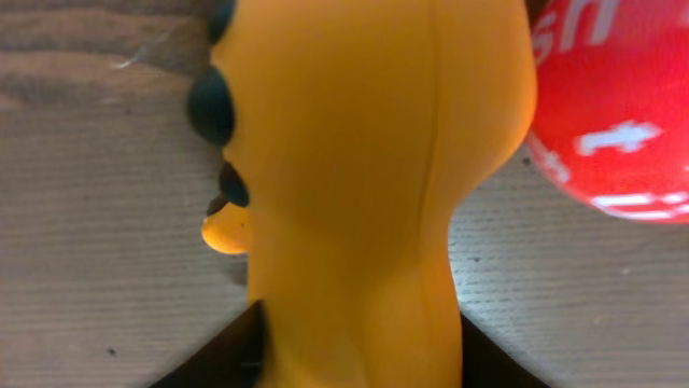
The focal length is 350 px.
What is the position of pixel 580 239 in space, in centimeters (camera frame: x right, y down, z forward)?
(8.8, 1.7, 13.1)

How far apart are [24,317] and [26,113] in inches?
3.42

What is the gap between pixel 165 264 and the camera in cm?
13.4

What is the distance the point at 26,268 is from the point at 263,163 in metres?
0.133

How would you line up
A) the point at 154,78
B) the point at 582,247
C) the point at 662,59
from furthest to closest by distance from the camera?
the point at 582,247 → the point at 154,78 → the point at 662,59

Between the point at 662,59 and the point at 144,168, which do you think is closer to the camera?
the point at 662,59

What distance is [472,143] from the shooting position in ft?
0.215

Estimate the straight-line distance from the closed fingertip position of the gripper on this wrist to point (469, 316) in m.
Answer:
0.072

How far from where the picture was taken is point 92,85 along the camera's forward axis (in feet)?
0.365

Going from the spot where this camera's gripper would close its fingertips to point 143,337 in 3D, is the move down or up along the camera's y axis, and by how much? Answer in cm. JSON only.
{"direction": "down", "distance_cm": 2.7}

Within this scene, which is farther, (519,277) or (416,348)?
(519,277)

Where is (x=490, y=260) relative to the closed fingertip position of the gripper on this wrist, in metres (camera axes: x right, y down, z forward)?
(0.056, -0.009, 0.039)

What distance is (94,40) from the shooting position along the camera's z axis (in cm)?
10.6

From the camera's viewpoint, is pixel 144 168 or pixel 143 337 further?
pixel 143 337

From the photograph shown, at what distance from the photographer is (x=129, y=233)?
130mm

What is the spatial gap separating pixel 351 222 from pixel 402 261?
0.040 ft

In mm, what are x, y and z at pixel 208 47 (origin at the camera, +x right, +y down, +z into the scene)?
(-43, -45, 107)

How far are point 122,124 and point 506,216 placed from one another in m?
0.137

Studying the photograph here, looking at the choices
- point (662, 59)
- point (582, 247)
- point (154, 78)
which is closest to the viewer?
point (662, 59)

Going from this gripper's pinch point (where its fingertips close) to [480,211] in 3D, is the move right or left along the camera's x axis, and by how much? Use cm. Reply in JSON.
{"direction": "right", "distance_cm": 4.9}

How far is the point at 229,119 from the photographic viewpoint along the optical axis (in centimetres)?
6.7

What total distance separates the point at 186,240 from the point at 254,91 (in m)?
0.087

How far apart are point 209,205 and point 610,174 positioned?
118 mm

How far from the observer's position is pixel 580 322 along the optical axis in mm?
144

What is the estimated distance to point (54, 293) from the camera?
139mm

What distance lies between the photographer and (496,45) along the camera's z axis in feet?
0.206

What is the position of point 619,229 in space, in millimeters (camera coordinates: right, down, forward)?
(101, 13, 129)
